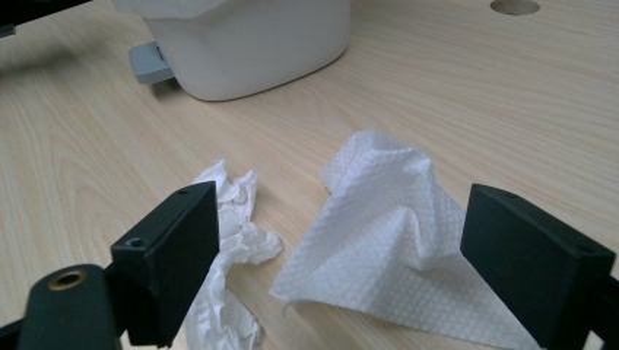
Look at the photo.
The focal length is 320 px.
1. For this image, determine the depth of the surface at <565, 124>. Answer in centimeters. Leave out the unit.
21.9
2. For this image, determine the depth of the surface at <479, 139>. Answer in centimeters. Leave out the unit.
21.9
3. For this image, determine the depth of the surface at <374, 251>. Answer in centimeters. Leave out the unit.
13.2
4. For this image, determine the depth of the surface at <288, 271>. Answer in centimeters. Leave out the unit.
13.7
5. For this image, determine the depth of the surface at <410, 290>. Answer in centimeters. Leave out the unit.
14.8
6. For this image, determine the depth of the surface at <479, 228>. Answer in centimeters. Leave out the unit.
9.0
